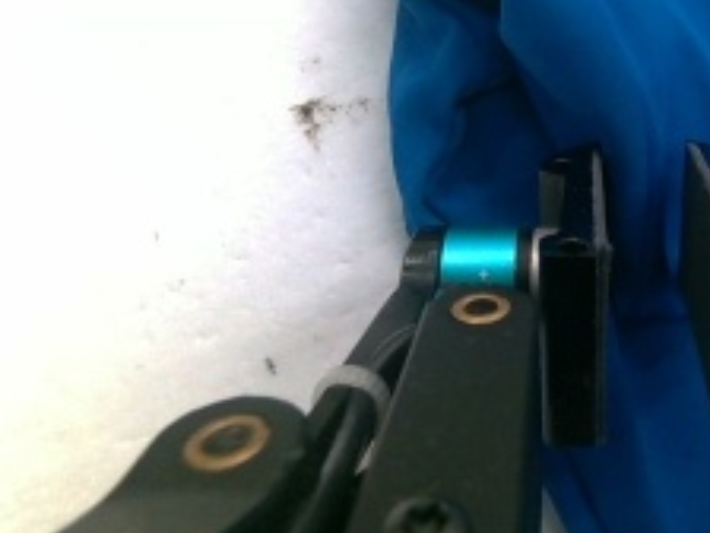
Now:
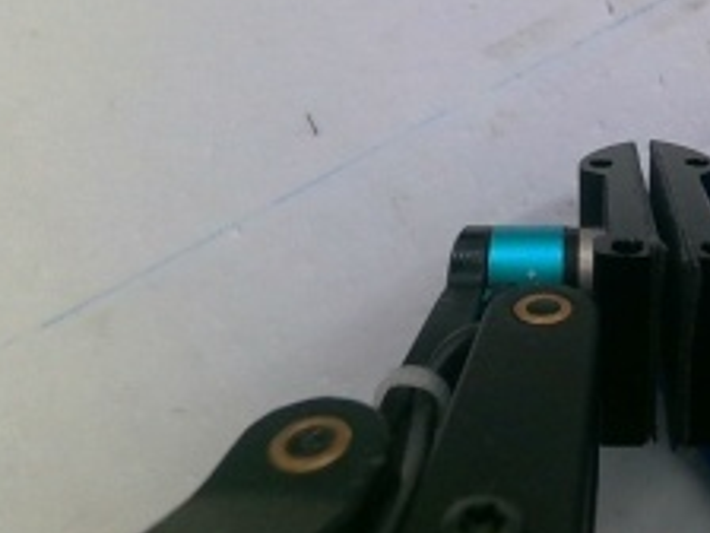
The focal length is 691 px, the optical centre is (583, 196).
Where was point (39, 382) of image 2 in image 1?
out of view
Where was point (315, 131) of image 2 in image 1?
out of view
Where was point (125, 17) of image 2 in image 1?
out of view
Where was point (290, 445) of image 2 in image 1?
on the gripper
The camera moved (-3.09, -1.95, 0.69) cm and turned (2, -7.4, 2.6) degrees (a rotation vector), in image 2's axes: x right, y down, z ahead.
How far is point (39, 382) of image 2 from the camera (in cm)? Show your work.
In image 1: out of view, so can't triangulate
Depth by eye ≈ 11.1 cm
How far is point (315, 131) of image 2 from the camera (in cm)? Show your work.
In image 1: out of view, so can't triangulate
Depth by eye ≈ 13.4 cm
